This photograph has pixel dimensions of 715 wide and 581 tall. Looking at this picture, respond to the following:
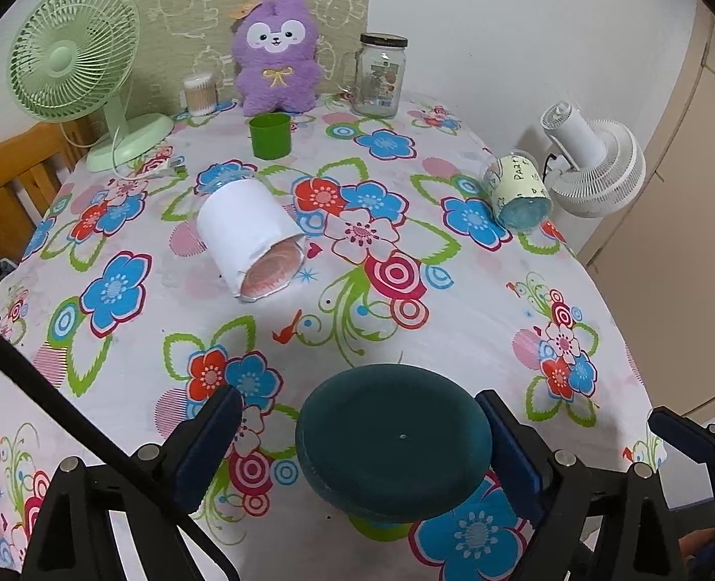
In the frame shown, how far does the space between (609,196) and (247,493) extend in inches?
30.27

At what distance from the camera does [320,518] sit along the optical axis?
0.487 feet

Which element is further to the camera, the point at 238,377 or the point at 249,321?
the point at 249,321

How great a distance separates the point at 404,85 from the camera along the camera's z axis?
0.540 meters

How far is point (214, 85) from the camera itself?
43.2 cm

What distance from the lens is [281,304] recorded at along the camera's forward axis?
0.234 m

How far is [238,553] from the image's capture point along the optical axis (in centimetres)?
12.8

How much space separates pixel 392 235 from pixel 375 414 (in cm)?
22.0

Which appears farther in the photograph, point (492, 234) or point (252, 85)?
point (252, 85)

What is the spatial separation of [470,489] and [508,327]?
0.625ft

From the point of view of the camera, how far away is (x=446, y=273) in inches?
10.43

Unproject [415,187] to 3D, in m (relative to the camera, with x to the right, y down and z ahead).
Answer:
(0.066, -0.118, 0.339)

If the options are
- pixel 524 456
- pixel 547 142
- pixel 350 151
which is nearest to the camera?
pixel 524 456

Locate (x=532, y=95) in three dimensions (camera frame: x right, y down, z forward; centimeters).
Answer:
(43.1, -48.6, 57.8)

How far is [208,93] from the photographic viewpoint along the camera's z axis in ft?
1.390

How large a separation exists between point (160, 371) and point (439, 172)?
0.365 meters

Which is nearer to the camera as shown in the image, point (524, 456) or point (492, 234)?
point (524, 456)

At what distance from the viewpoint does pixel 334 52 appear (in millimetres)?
457

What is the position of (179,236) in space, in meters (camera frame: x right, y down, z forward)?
(-0.174, -0.054, 0.269)

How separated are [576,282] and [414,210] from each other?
19.5 cm

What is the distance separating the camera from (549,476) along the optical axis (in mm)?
61

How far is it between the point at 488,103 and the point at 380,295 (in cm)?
63.2

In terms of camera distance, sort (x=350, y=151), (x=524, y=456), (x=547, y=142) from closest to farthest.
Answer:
(x=524, y=456) → (x=350, y=151) → (x=547, y=142)
